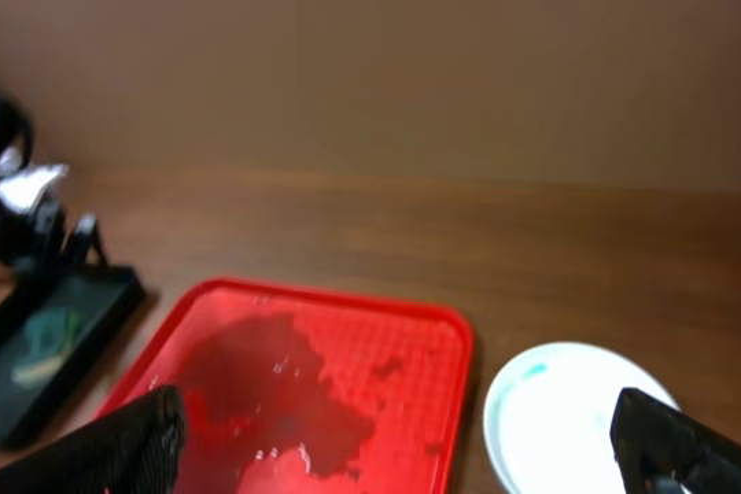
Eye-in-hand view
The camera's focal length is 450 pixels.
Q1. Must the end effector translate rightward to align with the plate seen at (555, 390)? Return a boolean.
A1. true

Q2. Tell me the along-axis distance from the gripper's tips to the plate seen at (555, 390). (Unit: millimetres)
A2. 289

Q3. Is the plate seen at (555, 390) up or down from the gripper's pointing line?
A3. down

